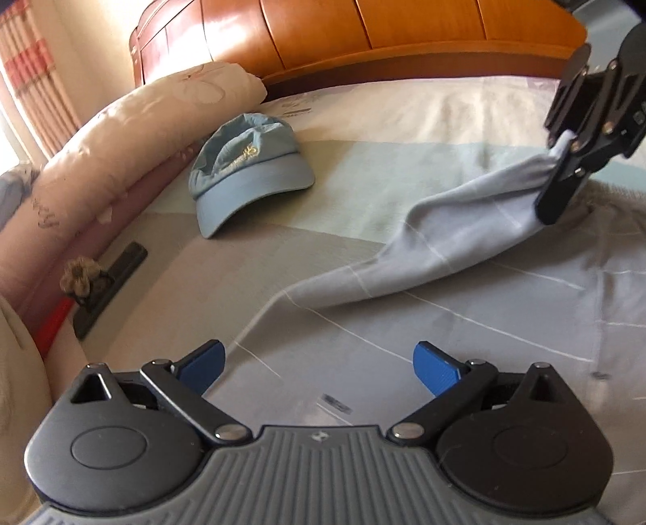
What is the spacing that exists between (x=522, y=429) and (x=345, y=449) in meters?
0.042

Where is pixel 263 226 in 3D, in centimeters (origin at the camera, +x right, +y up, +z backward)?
(-5.7, 4.8, -30.2)

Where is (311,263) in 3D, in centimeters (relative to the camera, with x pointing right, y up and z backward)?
(-0.7, 0.8, -24.2)

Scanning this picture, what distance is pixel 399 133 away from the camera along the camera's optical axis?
1.135 feet

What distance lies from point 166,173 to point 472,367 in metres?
0.611

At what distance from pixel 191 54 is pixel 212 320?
102.8 cm

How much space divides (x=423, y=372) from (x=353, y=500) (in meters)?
0.099

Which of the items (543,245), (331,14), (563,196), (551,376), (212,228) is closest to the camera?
(551,376)

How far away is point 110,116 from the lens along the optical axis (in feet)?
1.510

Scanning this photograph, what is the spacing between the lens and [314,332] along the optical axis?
0.197 metres

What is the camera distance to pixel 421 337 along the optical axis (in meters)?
0.168

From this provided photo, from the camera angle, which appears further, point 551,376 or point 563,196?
point 563,196

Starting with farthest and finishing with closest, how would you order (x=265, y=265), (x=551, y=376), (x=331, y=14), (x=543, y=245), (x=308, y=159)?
1. (x=331, y=14)
2. (x=308, y=159)
3. (x=265, y=265)
4. (x=543, y=245)
5. (x=551, y=376)

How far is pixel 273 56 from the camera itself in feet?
2.145

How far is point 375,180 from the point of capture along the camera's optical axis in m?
0.293

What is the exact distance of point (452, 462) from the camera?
0.046m

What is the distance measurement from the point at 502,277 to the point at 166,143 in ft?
1.911

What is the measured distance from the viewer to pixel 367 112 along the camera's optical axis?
425mm

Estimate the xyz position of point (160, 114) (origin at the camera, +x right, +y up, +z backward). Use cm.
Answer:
(-31.7, 31.6, -47.8)

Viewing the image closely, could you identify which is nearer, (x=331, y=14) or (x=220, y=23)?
(x=331, y=14)

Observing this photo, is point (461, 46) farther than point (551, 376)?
Yes

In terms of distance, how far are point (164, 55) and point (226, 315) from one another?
3.967 feet

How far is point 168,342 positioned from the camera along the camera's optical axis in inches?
9.35
